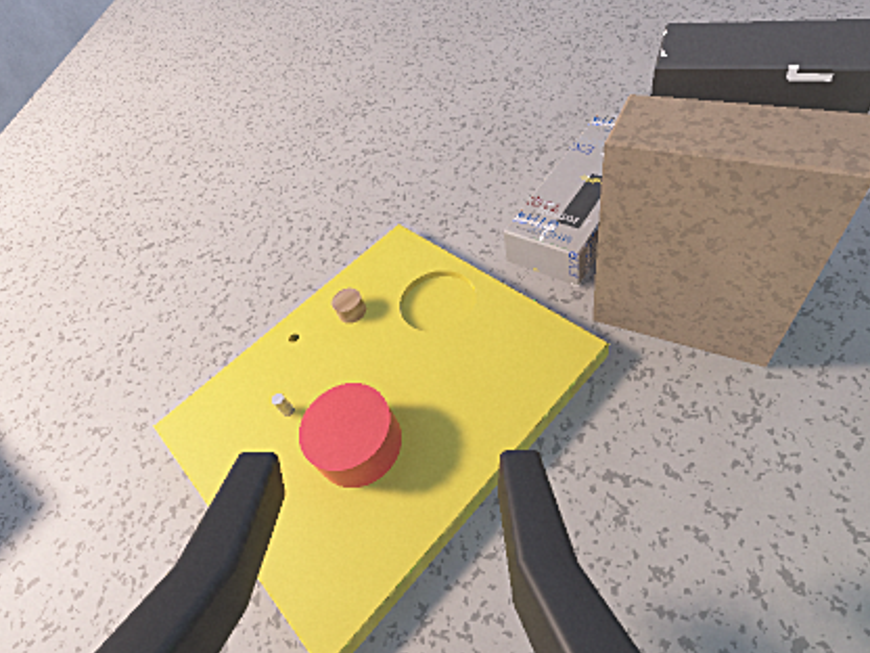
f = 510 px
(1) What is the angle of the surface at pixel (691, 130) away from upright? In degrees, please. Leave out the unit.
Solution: 90
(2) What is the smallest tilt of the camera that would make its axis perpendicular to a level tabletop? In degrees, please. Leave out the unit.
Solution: 38
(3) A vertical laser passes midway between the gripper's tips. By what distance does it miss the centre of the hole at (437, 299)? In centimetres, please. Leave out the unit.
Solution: 8.8
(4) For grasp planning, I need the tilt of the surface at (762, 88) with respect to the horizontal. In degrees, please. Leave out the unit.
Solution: 90
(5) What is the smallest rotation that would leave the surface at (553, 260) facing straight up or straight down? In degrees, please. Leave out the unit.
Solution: 89
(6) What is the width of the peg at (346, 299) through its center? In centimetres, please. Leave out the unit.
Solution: 1.2
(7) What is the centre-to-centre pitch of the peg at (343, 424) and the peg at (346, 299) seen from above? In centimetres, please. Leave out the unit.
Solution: 5.8
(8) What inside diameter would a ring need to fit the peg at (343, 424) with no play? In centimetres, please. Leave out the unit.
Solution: 2.9
